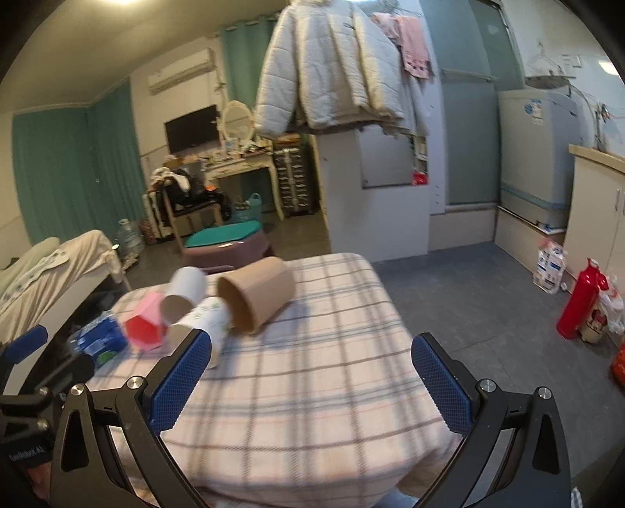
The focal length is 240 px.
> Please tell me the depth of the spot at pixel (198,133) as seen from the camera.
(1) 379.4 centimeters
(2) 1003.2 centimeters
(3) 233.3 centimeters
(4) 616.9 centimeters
(3) 233.3 centimeters
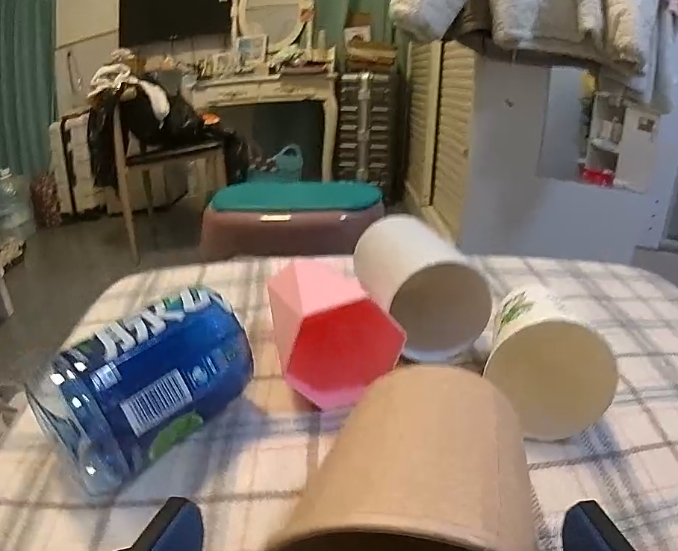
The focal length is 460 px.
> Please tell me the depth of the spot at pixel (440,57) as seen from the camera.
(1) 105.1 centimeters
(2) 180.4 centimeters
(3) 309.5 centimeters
(2) 180.4 centimeters
